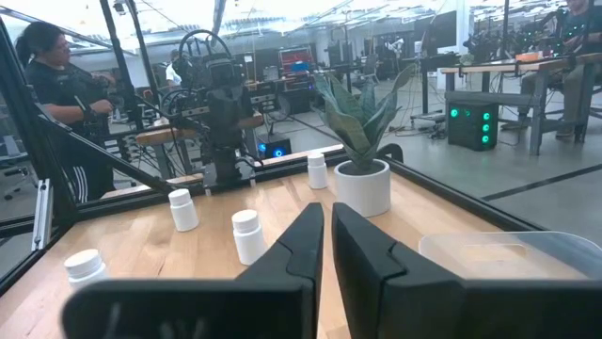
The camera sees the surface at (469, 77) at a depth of 3.71 meters.
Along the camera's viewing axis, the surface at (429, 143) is 3.80 meters out.
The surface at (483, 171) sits 2.79 meters from the camera.
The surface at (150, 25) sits 3.56 meters from the camera.
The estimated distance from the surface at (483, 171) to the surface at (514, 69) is 1.06 meters.
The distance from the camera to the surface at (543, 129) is 3.11 meters.
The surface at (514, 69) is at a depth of 2.91 meters.
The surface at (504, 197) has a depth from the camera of 2.30 meters.
